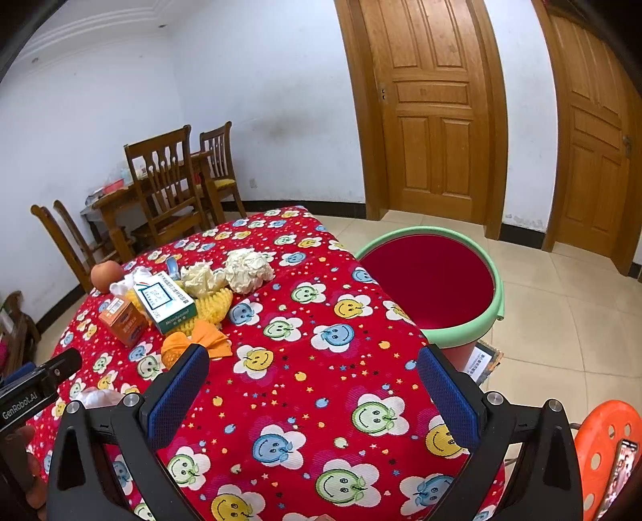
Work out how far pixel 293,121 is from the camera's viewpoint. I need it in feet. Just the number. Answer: 5
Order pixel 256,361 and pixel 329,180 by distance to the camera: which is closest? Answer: pixel 256,361
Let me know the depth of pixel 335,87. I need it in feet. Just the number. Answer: 4
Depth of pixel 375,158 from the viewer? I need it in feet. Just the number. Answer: 5
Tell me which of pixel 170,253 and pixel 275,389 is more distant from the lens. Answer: pixel 170,253
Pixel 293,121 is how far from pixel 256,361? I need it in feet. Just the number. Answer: 6
